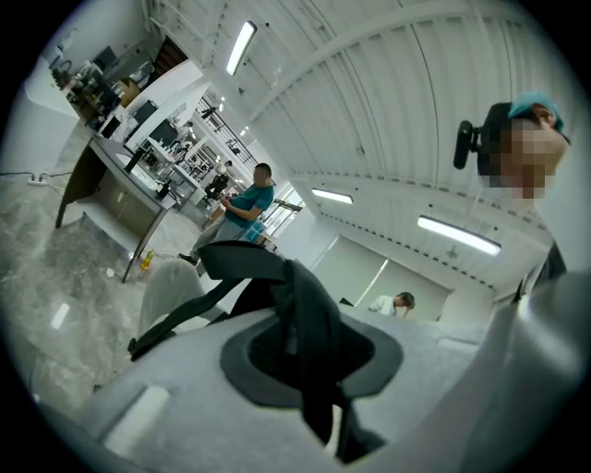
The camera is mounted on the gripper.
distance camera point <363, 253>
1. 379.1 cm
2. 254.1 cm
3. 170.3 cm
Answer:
1
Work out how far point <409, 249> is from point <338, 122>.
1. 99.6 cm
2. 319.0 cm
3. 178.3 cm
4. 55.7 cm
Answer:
2
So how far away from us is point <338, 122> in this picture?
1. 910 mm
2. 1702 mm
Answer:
2
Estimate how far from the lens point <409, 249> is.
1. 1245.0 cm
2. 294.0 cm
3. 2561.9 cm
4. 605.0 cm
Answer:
2
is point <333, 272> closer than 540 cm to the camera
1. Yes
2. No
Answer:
1
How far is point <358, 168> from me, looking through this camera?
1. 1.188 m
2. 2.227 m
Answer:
2
